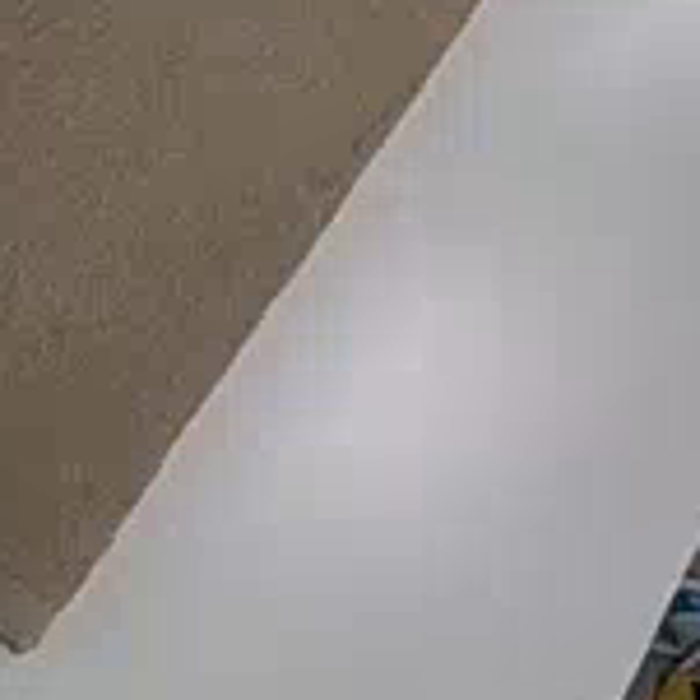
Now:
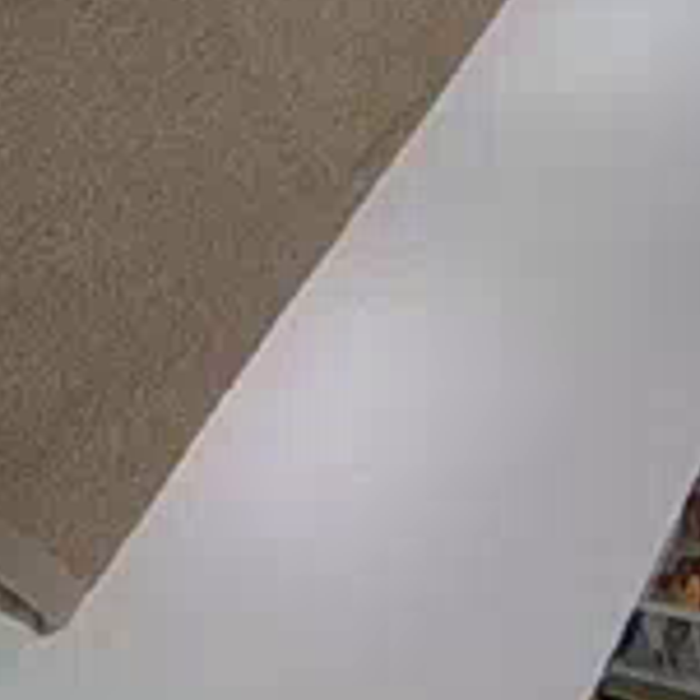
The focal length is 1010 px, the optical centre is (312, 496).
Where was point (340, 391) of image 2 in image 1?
[321, 404]
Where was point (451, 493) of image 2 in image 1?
[453, 496]
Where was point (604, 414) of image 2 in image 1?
[624, 407]
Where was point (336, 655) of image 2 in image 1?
[333, 662]
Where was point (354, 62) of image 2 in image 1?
[313, 82]
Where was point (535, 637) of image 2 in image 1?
[557, 634]
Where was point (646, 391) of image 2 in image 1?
[671, 380]
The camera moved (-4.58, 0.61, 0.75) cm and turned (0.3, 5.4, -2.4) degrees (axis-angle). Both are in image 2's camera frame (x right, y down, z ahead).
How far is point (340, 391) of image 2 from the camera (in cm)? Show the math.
Match in image 1: (321, 404)
Lens distortion: small
Without the rotation = (321, 404) rotated by (-0.3, -5.4, 2.4) degrees = (229, 407)
Disparity in x = 229 - 340 = -111 px
Pixels from centre = 229 - 312 = -83 px
Depth = (focal length · move right - pixels from centre · move ahead) / disparity = (1010 · (-4.58) - (-83) · 0.75) / (-111) = (-4625.8 - (-62.25)) / (-111) = -4563.55 / (-111) = 41.1 cm
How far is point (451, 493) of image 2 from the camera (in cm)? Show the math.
Match in image 1: (453, 496)
Lens distortion: small
Without the rotation = (453, 496) rotated by (-0.3, -5.4, 2.4) degrees = (357, 505)
Disparity in x = 357 - 451 = -94 px
Pixels from centre = 357 - 312 = 45 px
Depth = (focal length · move right - pixels from centre · move ahead) / disparity = (1010 · (-4.58) - 45 · 0.75) / (-94) = (-4625.8 - 33.75) / (-94) = -4659.55 / (-94) = 49.6 cm
